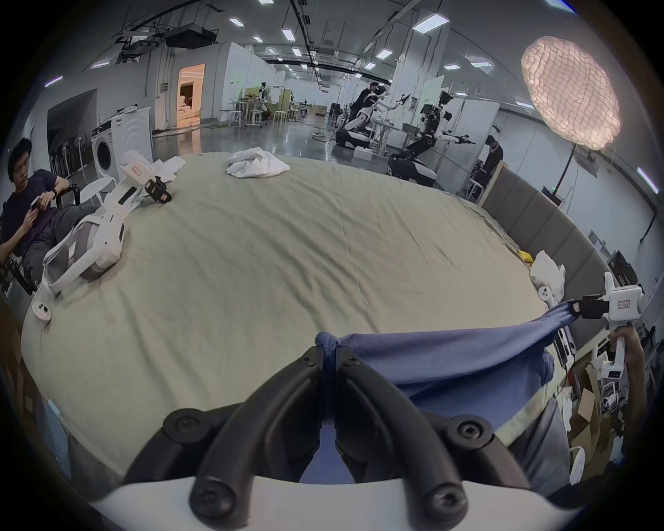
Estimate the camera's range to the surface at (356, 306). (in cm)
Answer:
31.4 centimetres or so.
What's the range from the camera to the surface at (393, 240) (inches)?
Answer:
Estimated at 19.0 inches.
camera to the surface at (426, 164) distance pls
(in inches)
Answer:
I'd say 130.5 inches.
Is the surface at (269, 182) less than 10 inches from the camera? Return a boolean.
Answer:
false
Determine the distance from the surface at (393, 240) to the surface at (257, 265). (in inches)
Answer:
Just about 13.0 inches.
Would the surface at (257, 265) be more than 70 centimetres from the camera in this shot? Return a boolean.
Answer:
false
